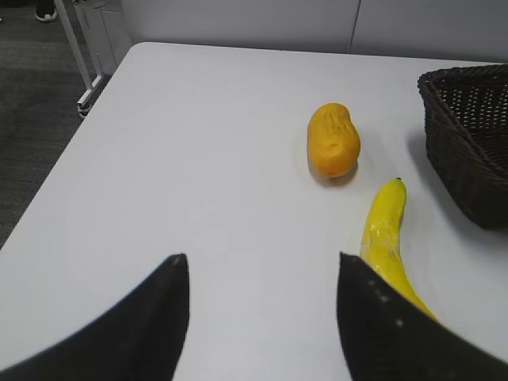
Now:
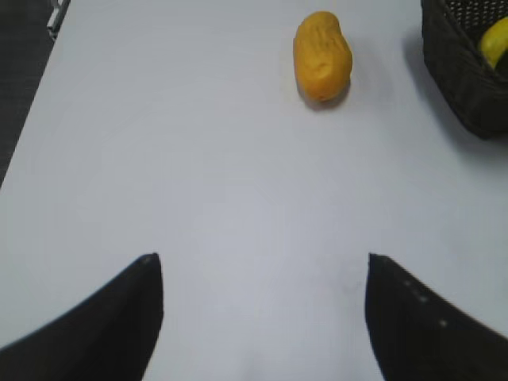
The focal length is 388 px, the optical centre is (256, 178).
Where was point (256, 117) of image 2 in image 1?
[268, 187]
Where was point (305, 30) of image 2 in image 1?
[320, 116]
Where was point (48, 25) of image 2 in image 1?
[79, 102]
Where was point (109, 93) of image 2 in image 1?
[134, 153]
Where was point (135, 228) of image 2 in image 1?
[138, 277]
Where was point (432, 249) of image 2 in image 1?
hidden
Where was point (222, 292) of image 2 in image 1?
[218, 352]
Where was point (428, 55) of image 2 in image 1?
[430, 148]
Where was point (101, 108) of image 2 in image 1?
[125, 165]
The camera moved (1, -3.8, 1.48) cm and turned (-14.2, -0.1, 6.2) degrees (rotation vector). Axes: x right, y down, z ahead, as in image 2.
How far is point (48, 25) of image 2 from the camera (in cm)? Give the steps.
Same point in image 1: (79, 102)
Lens distortion: small
With the camera's turn undone = (79, 102) rotated by (14.2, 0.1, -6.2) degrees = (53, 17)
Disparity in y = 17 - 25 = -8 px, too small to triangulate
Estimated depth ≈ 163.1 cm
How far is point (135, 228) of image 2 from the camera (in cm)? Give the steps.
Same point in image 1: (138, 277)
Lens distortion: small
With the camera's turn undone = (138, 277) rotated by (14.2, 0.1, -6.2) degrees = (149, 191)
Disparity in y = 191 - 228 = -37 px
Pixels from centre = 191 - 178 = 13 px
Depth = (focal length × move down - pixels from centre × move ahead) / disparity = (388 × (-3.8) - 13 × 1.48) / (-37) = (-1474.4 - 19.24) / (-37) = -1493.64 / (-37) = 40.4 cm
